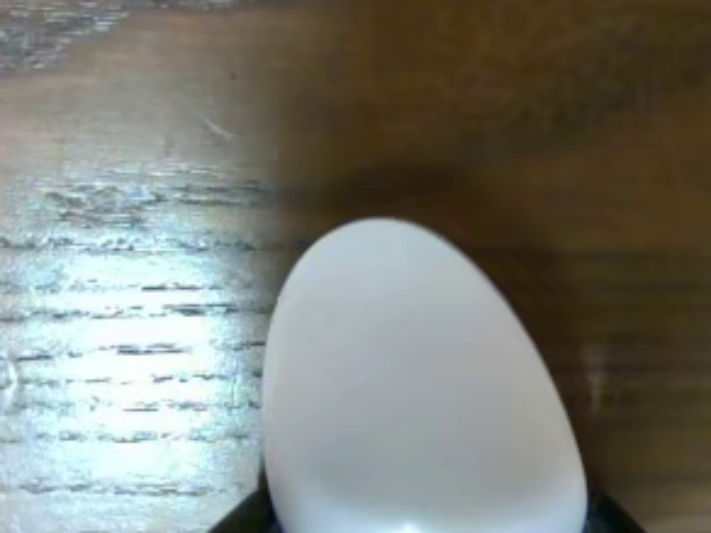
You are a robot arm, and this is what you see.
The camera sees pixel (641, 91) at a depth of 7.4 centimetres.
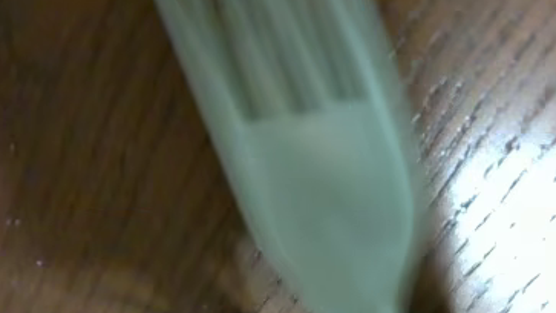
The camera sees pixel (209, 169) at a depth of 7.8 centimetres.
